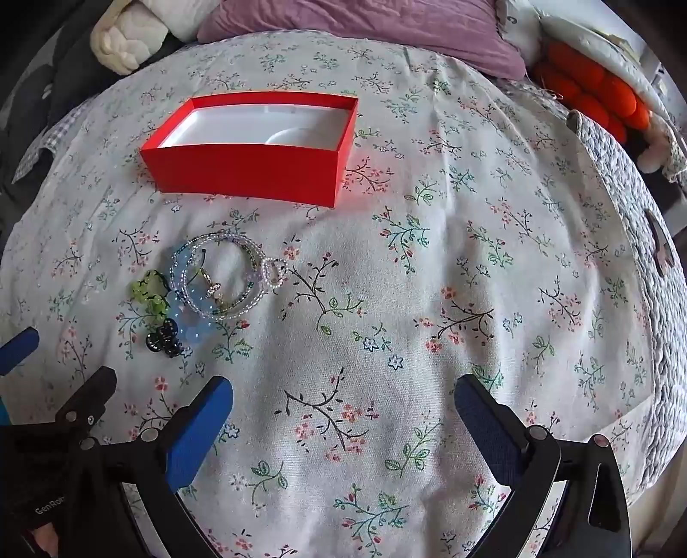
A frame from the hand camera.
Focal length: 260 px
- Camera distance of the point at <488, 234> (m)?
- ~0.199m
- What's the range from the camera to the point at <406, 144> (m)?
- ~0.236m
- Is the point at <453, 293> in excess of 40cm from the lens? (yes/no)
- no
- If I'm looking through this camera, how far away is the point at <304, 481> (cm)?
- ~12.6cm
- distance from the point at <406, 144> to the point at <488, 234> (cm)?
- ~12.8cm
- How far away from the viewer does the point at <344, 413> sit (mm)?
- ~143mm
